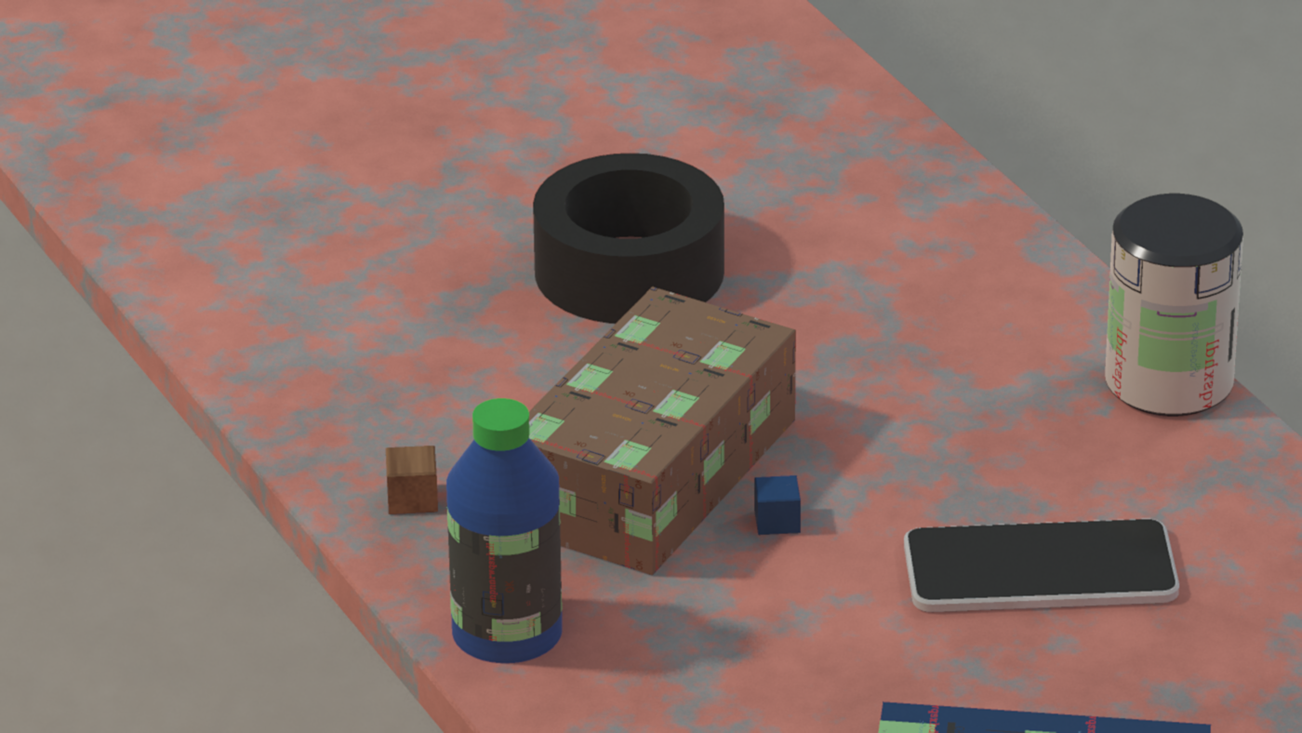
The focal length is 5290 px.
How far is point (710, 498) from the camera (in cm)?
295.7
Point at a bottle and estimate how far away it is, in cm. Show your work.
Pixel: (504, 540)
Edge pixels: (448, 532), (560, 529)
Span in pixels = sqrt((560 - 448)**2 + (532 - 529)**2) = 112 px
Physical span ~ 5.9 cm
Distance = focal length * physical span / span in pixels = 5290 * 5.9 / 112 = 278.7 cm
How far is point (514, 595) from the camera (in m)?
2.825
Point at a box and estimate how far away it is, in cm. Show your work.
Pixel: (662, 424)
Edge pixels: (586, 353), (732, 487)
Span in pixels = sqrt((732 - 586)**2 + (487 - 353)**2) = 198 px
Physical span ~ 11.1 cm
Distance = focal length * physical span / span in pixels = 5290 * 11.1 / 198 = 296.6 cm
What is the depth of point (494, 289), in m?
3.151
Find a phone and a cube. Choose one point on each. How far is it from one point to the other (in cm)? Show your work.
Phone: pixel (1041, 565), depth ~ 290.6 cm
Cube: pixel (411, 479), depth ~ 295.0 cm
Difference in the image plane ~ 35.1 cm
Depth difference = 295.0 - 290.6 = 4.4 cm
Total distance = sqrt(difference in the image plane**2 + depth difference**2) = sqrt(35.1**2 + 4.4**2) = 35.4 cm
